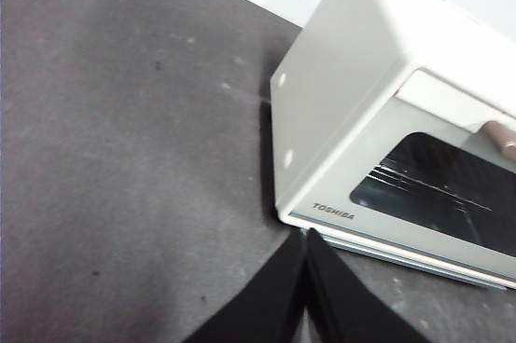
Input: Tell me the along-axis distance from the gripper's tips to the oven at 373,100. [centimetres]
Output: 16.9cm
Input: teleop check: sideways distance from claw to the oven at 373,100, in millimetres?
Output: Right: 44mm
